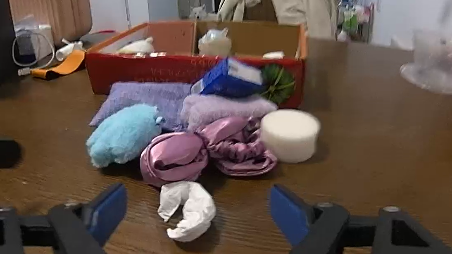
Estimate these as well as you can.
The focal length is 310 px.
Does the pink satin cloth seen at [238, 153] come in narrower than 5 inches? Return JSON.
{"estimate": true}
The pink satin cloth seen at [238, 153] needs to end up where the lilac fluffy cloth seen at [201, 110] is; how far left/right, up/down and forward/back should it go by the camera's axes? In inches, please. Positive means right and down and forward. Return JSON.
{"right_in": -1.3, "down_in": -1.6, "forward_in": 1.9}
